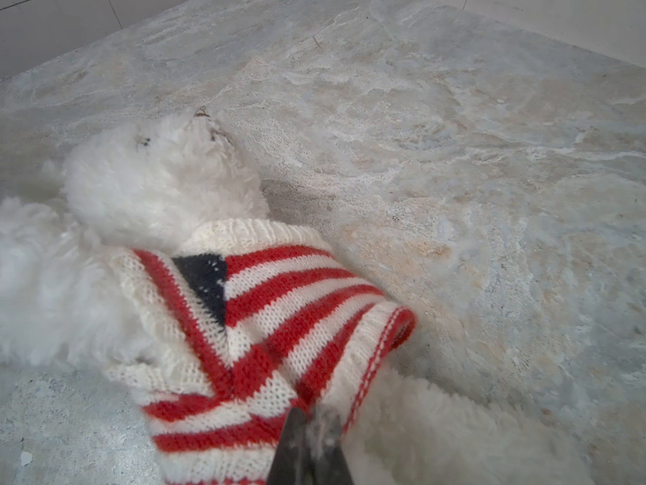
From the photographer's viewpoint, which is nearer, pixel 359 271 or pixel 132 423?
pixel 132 423

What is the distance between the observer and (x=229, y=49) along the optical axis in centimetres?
42.3

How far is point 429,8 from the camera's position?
0.490 m

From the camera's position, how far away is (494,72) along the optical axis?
393mm

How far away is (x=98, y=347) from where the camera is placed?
98 millimetres

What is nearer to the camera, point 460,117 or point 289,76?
point 460,117

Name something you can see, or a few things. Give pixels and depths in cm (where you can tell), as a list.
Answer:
- bare furry leg (442, 426)
- sweater (261, 313): 11.3 cm

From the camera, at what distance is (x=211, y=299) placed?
11.3cm

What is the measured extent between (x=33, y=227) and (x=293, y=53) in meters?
0.407

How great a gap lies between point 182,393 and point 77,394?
153 mm

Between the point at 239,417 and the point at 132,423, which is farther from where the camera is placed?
the point at 132,423

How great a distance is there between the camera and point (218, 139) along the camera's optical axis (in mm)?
156

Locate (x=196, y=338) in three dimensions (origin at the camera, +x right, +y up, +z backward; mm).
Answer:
(-47, -33, -105)

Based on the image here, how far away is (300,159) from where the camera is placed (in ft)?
1.004

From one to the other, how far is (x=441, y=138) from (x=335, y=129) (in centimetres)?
11.3

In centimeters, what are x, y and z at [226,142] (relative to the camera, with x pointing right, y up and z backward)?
(-5.3, 5.0, -15.8)

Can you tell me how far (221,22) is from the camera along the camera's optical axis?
1.533 ft

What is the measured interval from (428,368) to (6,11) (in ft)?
2.238
